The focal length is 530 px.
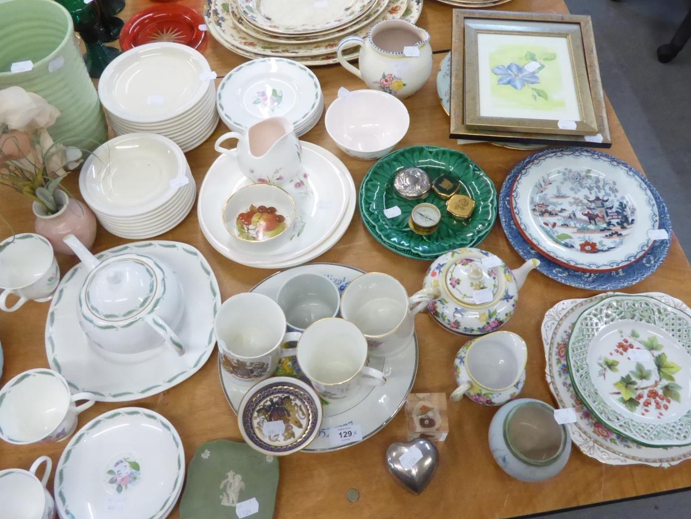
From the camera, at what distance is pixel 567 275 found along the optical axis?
3.24 feet

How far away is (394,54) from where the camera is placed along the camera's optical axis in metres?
1.11

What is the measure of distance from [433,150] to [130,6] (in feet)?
3.05

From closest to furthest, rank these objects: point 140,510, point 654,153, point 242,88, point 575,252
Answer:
point 140,510 → point 575,252 → point 242,88 → point 654,153

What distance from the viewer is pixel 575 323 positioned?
2.99 feet

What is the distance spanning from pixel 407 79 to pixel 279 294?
0.57m

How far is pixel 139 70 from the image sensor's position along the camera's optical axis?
119cm

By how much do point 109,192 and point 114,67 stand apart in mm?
312

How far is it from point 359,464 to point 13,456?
1.84 ft

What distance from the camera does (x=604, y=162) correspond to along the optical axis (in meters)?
1.11

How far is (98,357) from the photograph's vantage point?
93cm

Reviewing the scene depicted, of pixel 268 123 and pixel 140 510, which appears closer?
pixel 140 510

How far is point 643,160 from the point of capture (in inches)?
80.9

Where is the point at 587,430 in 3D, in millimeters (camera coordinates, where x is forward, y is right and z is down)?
(857, 391, 276)

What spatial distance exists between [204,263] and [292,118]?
379 mm

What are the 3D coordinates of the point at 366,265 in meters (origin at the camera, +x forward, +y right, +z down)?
(1.03, 0.04, 0.01)

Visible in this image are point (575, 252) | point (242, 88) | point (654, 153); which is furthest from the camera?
point (654, 153)

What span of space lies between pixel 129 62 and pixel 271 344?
2.50 feet

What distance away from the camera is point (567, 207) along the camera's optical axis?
1.06 m

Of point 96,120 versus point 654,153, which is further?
point 654,153

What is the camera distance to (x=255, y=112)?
3.90ft

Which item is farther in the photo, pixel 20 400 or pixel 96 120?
pixel 96 120

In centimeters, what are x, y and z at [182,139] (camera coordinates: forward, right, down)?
(113, -35, -26)
